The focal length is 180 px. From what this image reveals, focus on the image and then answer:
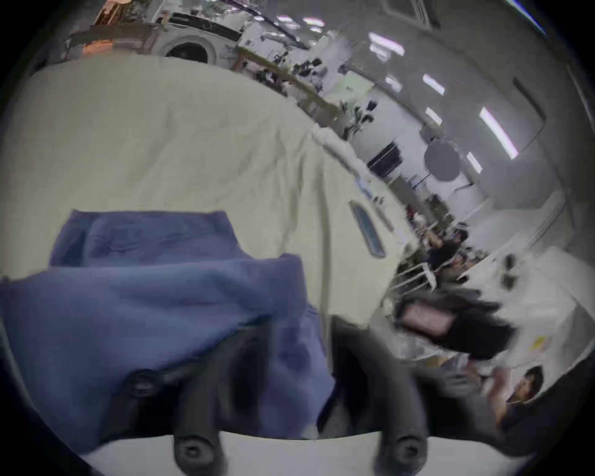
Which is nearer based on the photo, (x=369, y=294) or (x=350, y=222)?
(x=369, y=294)

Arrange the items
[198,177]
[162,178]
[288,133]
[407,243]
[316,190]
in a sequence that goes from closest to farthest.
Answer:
[162,178] < [198,177] < [316,190] < [288,133] < [407,243]

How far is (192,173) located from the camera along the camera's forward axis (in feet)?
0.546

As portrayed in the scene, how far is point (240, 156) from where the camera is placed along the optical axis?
0.238m

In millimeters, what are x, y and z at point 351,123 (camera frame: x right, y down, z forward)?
(1242, -2651, 3389)

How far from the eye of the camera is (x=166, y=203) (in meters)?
0.131

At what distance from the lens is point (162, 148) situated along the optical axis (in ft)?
0.489

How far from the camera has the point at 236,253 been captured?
0.402 feet

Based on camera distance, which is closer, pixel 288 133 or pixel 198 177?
pixel 198 177

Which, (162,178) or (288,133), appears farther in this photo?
(288,133)

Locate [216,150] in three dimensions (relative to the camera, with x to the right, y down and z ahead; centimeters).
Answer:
(-11.4, -12.4, 21.0)

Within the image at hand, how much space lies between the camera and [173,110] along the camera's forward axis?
0.187m

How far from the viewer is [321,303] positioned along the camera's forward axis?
0.203 metres

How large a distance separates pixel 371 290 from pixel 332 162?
0.422m

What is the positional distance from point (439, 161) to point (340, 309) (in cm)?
386.7

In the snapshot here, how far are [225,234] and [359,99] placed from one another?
17.782 ft

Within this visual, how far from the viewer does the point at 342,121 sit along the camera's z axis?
11.571ft

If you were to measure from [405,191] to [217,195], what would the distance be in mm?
3658

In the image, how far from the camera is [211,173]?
186mm

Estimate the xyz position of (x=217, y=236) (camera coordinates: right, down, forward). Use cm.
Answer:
(-6.2, -0.2, 12.8)

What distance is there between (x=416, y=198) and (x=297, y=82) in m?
2.859

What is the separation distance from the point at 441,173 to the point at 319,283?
381.7cm

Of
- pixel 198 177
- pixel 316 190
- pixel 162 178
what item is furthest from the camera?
pixel 316 190
